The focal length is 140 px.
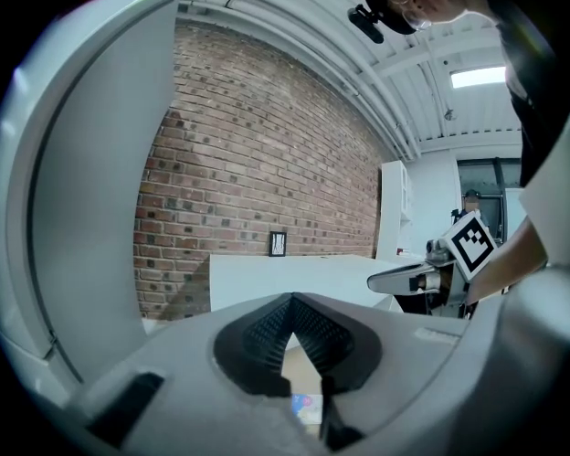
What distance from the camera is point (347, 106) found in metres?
1.21

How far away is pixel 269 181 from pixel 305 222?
38.1 cm

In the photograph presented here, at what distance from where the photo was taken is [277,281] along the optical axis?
0.47 meters

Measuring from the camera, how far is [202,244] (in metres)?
0.64

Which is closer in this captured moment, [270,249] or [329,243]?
[270,249]

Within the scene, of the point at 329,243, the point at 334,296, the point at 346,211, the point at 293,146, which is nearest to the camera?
the point at 334,296

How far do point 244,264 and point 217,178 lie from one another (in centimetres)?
45.4

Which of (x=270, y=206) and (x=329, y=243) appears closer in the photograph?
(x=270, y=206)

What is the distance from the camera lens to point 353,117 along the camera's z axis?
4.168 ft

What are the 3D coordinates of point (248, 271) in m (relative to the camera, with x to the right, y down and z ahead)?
(-0.145, 0.172, 0.516)

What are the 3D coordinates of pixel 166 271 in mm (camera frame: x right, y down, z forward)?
(-583, 217, 545)

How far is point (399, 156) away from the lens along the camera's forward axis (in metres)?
2.08

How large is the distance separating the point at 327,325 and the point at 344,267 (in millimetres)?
786

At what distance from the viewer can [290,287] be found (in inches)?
16.89

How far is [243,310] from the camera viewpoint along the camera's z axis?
7.9cm

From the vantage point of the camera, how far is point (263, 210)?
798mm

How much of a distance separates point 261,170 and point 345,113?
1.30 meters

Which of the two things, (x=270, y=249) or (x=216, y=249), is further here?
(x=270, y=249)

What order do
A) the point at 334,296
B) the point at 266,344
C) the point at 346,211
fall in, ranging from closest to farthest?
the point at 266,344
the point at 334,296
the point at 346,211

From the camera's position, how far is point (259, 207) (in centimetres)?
78.6

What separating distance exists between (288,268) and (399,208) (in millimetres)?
1542

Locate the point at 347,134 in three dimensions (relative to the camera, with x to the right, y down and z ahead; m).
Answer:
(0.647, -0.973, 1.194)

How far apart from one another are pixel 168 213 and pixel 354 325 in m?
0.77
